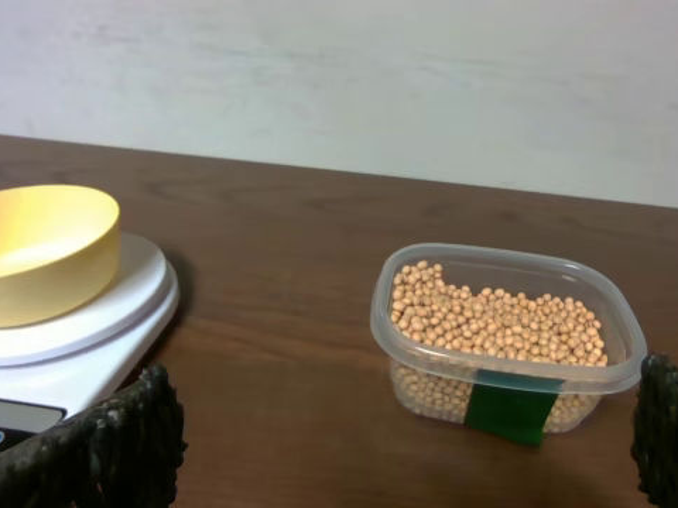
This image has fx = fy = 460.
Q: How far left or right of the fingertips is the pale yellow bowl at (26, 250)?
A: left 276 millimetres
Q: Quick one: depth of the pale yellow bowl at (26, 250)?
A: 333 millimetres
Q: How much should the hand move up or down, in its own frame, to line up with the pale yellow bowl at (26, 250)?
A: down 66 millimetres
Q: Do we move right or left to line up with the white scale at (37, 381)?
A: left
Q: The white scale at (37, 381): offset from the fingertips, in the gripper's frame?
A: left 213 millimetres, down 109 millimetres, forward 137 millimetres
